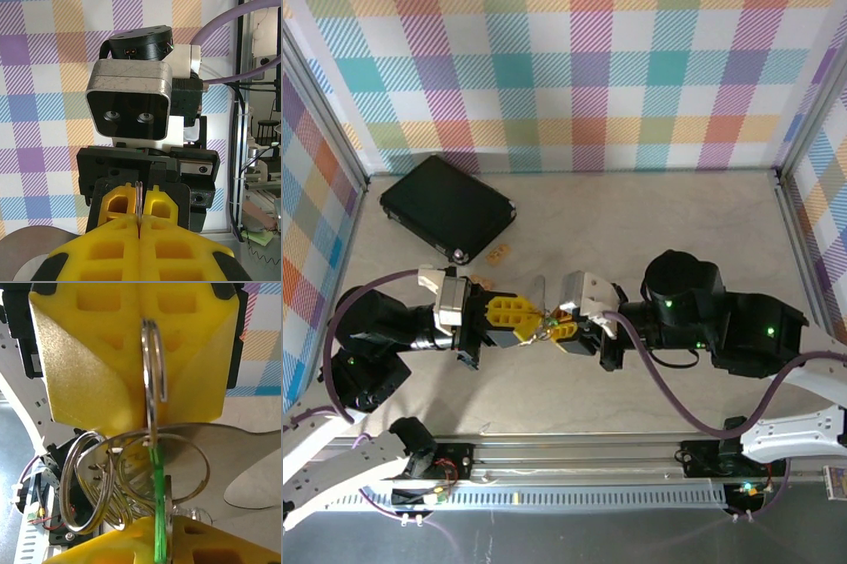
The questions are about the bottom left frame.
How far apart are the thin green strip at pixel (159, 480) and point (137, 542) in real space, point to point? Just about 1.6 cm.
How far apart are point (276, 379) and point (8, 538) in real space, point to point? Just about 75.3 cm.
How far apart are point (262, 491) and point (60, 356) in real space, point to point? Just about 58.7 cm.
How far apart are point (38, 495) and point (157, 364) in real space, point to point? Just about 55.2 cm.
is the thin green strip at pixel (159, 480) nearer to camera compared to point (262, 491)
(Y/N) Y
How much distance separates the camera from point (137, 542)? It's about 7.4 cm away.
